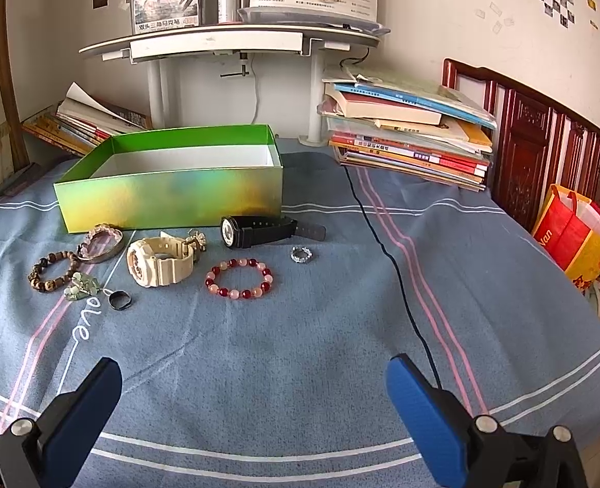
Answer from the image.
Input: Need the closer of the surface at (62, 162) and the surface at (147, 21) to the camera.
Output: The surface at (147, 21)
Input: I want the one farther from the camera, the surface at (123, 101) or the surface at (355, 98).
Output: The surface at (123, 101)
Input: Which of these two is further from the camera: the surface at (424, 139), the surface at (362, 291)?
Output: The surface at (424, 139)
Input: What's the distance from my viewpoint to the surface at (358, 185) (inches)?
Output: 19.3 inches
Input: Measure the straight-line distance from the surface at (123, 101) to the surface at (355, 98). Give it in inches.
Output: 21.7 inches
